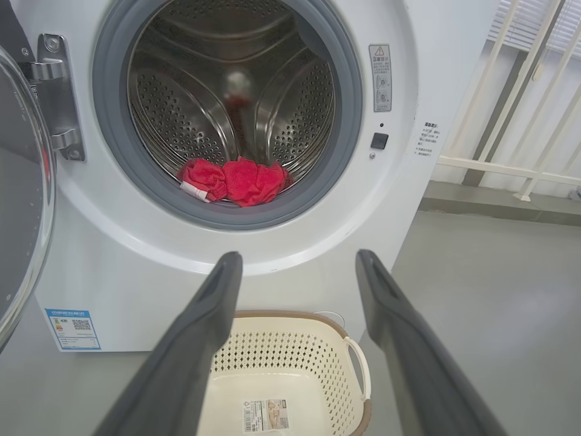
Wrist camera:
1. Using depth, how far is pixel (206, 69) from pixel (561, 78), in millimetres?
1536
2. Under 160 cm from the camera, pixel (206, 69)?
yes
